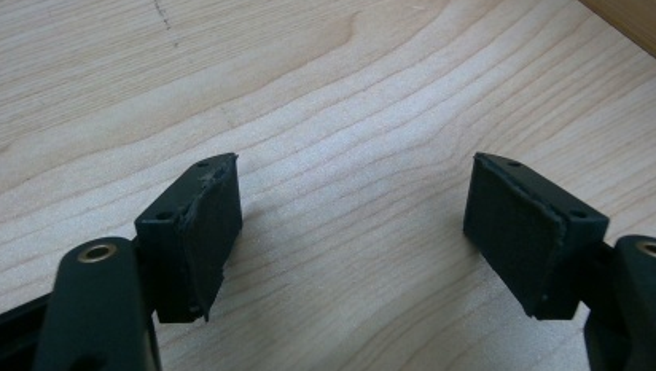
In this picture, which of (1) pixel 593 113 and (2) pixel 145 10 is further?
(2) pixel 145 10

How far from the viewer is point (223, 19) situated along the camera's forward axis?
0.464 ft

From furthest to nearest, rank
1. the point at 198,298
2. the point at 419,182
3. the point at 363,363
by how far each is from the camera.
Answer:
the point at 419,182
the point at 363,363
the point at 198,298

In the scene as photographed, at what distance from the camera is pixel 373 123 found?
120mm

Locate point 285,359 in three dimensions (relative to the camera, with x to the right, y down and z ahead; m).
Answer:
(-0.011, 0.044, 0.088)

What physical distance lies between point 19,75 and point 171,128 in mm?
64

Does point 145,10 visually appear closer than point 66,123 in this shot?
No

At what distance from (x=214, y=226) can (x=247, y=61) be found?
0.08 metres

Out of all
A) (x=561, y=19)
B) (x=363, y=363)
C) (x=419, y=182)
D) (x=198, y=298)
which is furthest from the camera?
(x=561, y=19)

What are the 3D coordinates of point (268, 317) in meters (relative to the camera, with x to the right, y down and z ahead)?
(-0.016, 0.035, 0.092)

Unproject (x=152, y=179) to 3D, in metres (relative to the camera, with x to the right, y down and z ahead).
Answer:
(-0.056, -0.002, 0.110)

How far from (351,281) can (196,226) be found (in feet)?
0.16

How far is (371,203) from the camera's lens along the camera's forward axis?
0.11 metres

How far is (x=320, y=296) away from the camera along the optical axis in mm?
94

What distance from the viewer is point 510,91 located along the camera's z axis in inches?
4.97

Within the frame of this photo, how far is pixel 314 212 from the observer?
105 millimetres

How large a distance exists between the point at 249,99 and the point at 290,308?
73mm

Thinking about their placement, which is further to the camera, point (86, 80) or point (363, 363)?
point (86, 80)

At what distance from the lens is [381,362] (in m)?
0.09

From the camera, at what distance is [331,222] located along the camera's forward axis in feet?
0.34

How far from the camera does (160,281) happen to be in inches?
2.43

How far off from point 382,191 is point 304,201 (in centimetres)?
2.4

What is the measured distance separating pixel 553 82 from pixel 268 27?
11.2 centimetres
